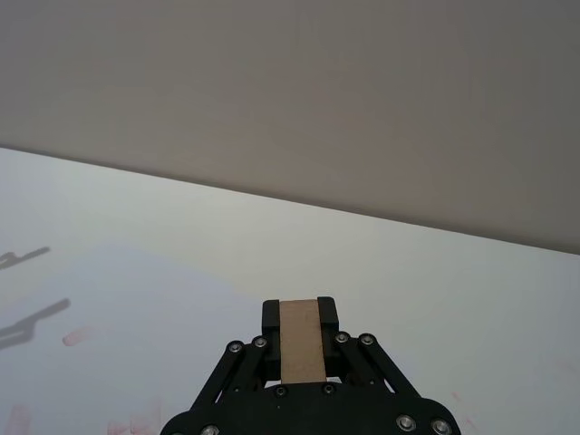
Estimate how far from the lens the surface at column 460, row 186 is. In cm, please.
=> 34.9cm.
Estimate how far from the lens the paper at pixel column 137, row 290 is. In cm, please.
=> 30.0cm.
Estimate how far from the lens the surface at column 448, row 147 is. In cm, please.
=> 33.5cm.
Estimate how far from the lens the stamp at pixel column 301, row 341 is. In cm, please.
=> 14.3cm.
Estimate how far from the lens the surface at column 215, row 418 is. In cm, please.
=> 9.9cm.
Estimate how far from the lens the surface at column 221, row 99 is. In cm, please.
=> 38.5cm.
